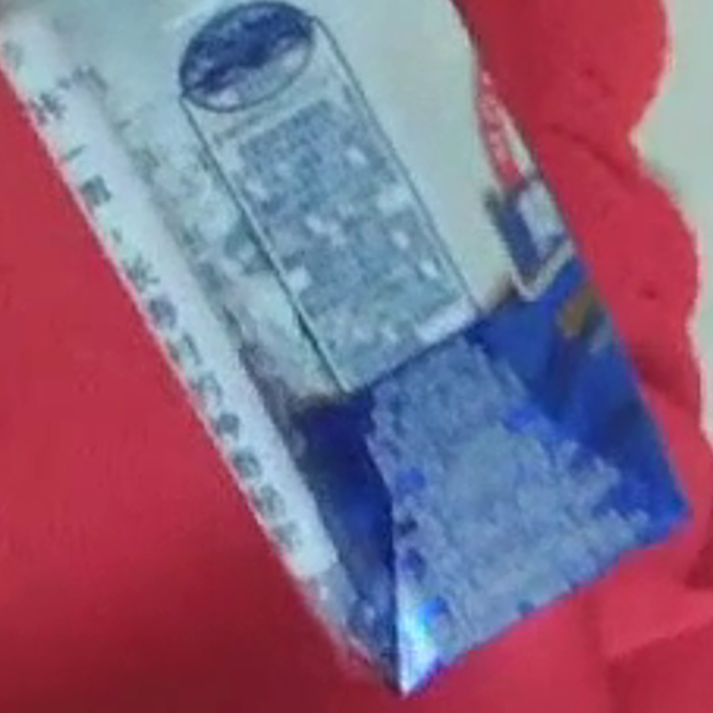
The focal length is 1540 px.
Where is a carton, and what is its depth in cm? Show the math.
Position in the image: (318, 208)
Edge pixels: (144, 323), (509, 113)
Span in pixels = sqrt((509 - 144)^2 + (323 - 113)^2) = 421 px
Real span ≈ 5.0 cm
Distance = focal length * real span / span in pixels = 1540 * 5.0 / 421 = 18.3 cm
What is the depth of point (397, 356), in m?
0.17
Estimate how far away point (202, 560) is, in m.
0.22
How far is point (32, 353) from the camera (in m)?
0.21
